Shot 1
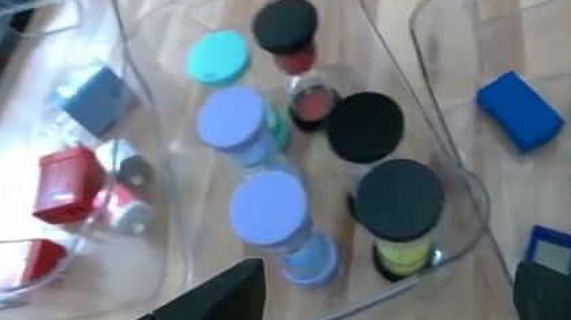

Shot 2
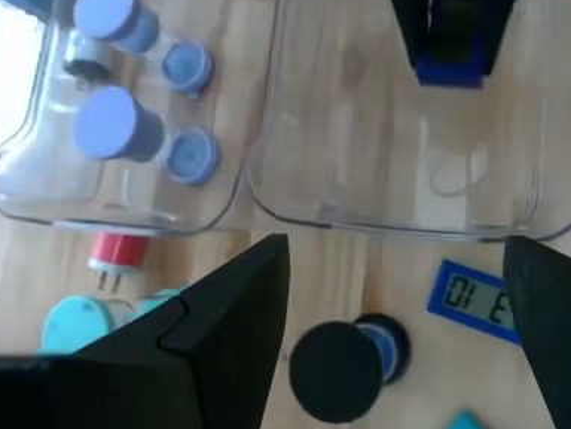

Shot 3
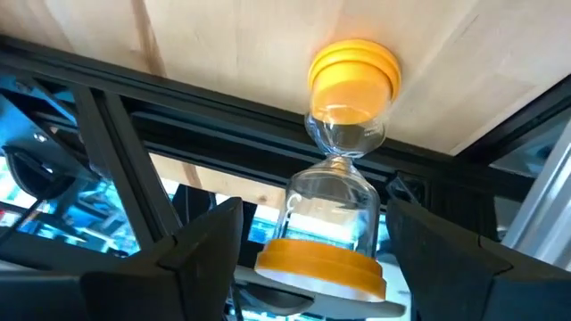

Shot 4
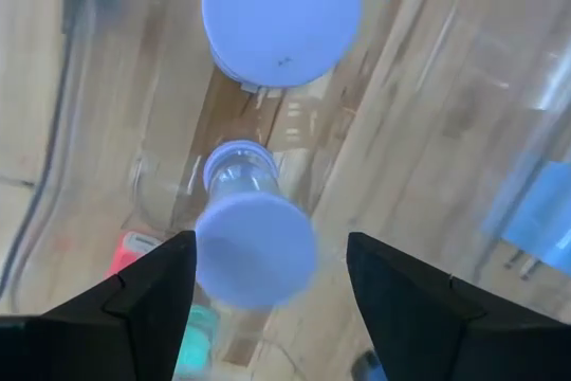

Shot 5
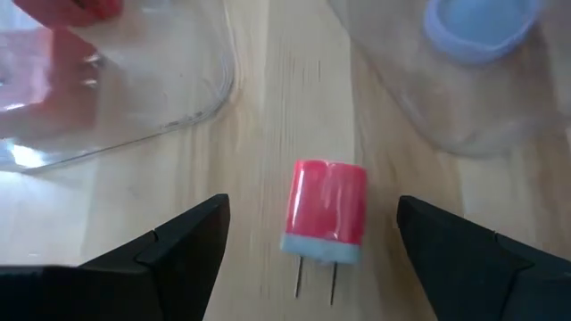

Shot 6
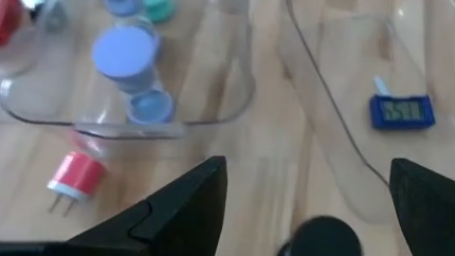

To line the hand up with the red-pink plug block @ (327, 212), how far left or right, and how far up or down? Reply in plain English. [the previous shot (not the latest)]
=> 0.4 cm to the right and 0.3 cm up in the gripper's own frame.
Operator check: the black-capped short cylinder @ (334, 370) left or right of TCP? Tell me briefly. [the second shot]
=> I'd say left.
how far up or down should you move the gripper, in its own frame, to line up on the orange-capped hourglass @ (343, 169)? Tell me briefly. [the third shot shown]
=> A correction of 1.7 cm up.
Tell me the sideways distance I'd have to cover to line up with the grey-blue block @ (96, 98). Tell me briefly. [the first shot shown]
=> About 23.9 cm to the left, I think.
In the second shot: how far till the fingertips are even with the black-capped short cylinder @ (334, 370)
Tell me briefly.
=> 8.7 cm ahead.
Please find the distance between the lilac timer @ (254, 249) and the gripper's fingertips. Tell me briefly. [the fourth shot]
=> Approximately 0.9 cm.
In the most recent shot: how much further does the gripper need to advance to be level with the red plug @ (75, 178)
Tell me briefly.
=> 15.0 cm more.
